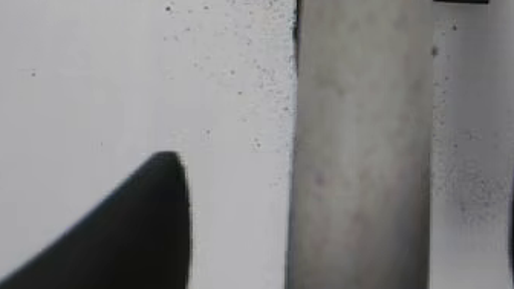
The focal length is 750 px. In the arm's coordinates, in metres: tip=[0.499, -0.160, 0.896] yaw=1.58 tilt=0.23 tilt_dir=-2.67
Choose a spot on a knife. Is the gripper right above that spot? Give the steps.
Knife: at (360, 97)
Spot straight below the gripper: (355, 208)
Offset right in the picture: about 0.003 m
Offset up in the picture: about 0.027 m
Picture right, in the arm's axes = (cos(yaw), sin(yaw)) = (cos(1.58), sin(1.58)) = (-0.009, 1.000)
Picture up, in the arm's axes = (-sin(yaw), cos(yaw)) = (-1.000, -0.009)
Move = offset right * picture right + offset up * picture up = 0.003 * (-0.009, 1.000) + 0.027 * (-1.000, -0.009) = (-0.027, 0.003) m
New position = tip + move = (0.499, -0.160) + (-0.027, 0.003) = (0.472, -0.157) m
Distance to move = sqrt((-0.027)^2 + 0.003^2) = 0.027 m
Lined up (within 0.02 m)? 0.027 >= 0.02, so no
